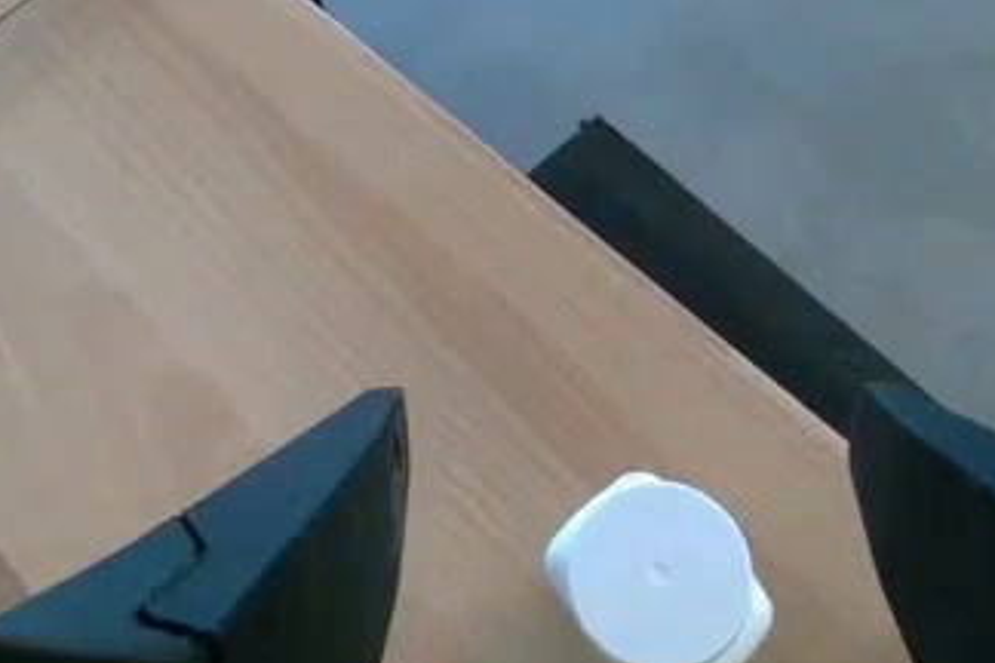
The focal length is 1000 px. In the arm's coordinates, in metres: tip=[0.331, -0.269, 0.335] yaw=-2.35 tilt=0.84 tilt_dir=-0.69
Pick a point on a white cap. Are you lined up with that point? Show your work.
White cap: pixel (658, 557)
Going straight down, the gripper lands at: (649, 587)
Gap right in the image ≈ 0.002 m
Gap up in the image ≈ 0.005 m
Image right, in the arm's axes = (cos(yaw), sin(yaw)) = (cos(-2.35), sin(-2.35)) = (-0.703, -0.711)
Image up, in the arm's axes = (-sin(yaw), cos(yaw)) = (0.711, -0.703)
Move = gap right · image right + gap up · image up = 0.002 · (-0.703, -0.711) + 0.005 · (0.711, -0.703) = (0.002, -0.005) m
New position = tip + move = (0.331, -0.269) + (0.002, -0.005) = (0.333, -0.274) m
Distance to move = √(0.002² + (-0.005)²) = 0.005 m
Lined up (within 0.02 m)? 0.005 < 0.02, so yes
